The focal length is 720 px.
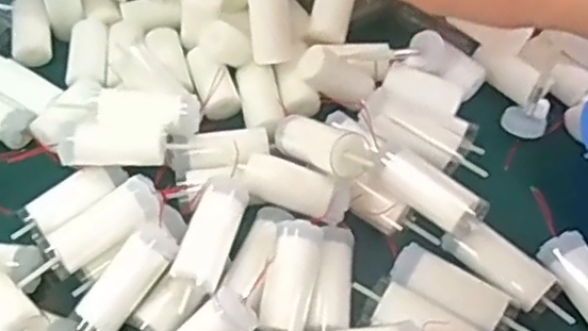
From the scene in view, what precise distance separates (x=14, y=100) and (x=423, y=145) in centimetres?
21.0

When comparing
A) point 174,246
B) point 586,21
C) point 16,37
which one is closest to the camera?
point 586,21

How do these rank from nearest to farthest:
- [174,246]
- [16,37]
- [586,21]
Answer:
1. [586,21]
2. [174,246]
3. [16,37]

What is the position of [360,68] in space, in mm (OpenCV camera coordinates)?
(34, -51, 380)

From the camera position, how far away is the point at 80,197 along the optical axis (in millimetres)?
336

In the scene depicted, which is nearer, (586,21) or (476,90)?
(586,21)

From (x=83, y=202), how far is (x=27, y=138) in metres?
0.06

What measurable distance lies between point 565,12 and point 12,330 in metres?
0.24

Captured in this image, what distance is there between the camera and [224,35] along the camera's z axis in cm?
37.1

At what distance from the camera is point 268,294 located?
0.30 m

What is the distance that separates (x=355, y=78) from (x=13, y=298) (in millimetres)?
201

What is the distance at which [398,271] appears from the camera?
0.33 m

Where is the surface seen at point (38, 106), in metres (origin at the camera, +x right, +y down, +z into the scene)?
(-0.133, -0.030, 0.363)

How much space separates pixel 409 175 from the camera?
1.076 ft

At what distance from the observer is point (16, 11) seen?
400 mm

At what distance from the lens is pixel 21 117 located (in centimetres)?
35.9

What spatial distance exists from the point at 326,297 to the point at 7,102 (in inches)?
7.65

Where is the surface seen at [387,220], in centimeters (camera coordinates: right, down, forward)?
(4.3, 2.6, 34.0)

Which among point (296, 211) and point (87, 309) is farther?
point (296, 211)

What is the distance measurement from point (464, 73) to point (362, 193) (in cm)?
9.7

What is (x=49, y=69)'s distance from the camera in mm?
389

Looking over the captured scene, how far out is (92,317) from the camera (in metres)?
0.29

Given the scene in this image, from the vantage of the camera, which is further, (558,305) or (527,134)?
(527,134)
